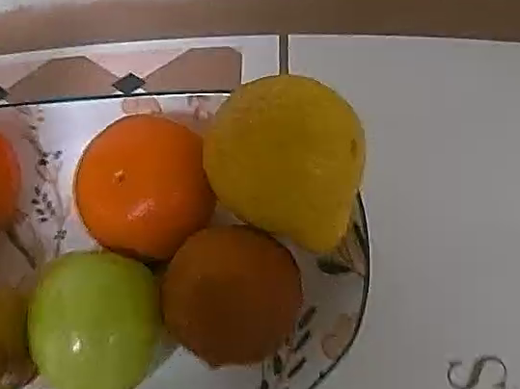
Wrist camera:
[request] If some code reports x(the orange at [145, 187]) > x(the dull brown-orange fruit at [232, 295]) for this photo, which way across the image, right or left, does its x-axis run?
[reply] Left
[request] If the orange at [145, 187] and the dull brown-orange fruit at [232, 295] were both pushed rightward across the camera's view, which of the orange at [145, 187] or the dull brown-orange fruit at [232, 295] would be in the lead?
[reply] The dull brown-orange fruit
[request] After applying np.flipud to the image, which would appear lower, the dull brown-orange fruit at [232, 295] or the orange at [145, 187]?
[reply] The orange
